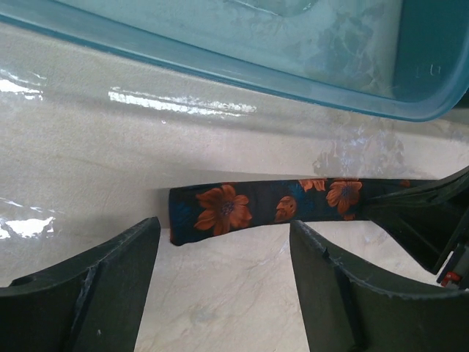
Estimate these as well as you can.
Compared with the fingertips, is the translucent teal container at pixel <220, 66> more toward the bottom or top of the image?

top

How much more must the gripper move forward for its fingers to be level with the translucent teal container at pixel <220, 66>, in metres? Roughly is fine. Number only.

0.03

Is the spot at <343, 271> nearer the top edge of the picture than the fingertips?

no

